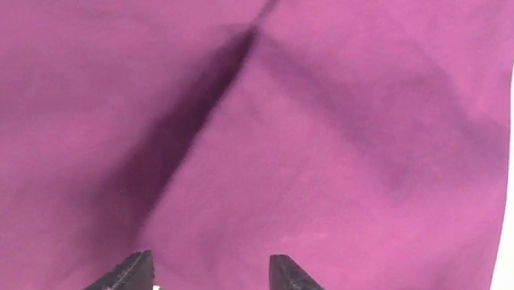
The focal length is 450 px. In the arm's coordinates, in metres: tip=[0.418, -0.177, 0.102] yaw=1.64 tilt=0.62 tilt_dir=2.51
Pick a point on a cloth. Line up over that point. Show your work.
Cloth: at (218, 102)
Where the gripper would land: (164, 206)
Error right in the picture ~ 0.033 m
Error up in the picture ~ 0.039 m
Picture right, in the arm's axes = (cos(yaw), sin(yaw)) = (cos(1.64), sin(1.64)) = (-0.069, 0.998)
Picture up, in the arm's axes = (-sin(yaw), cos(yaw)) = (-0.998, -0.069)
Move = error right * picture right + error up * picture up = 0.033 * (-0.069, 0.998) + 0.039 * (-0.998, -0.069) = (-0.041, 0.030) m
Target = tip + move = (0.418, -0.177) + (-0.041, 0.030) = (0.377, -0.147) m
Length of the move = sqrt((-0.041)**2 + 0.030**2) = 0.051 m
Lined up before moving (within 0.02 m)? 0.051 >= 0.02, so no
